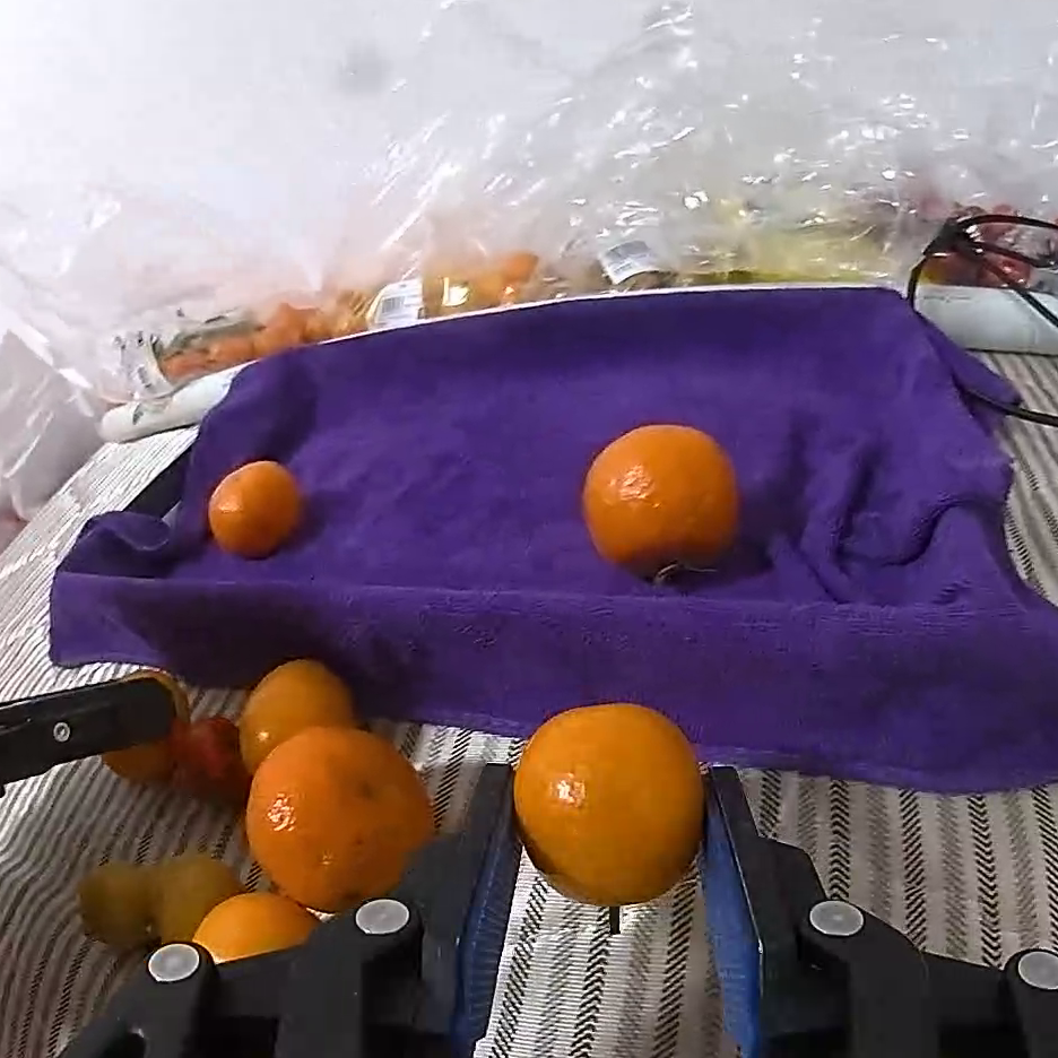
- Toward the orange seen at (x=605, y=780): must the purple towel seen at (x=868, y=632) shift left or right in the frame?
- Left
- Estimate the width of the orange seen at (x=605, y=780): is it above 0.072 m? (yes/no)
- No
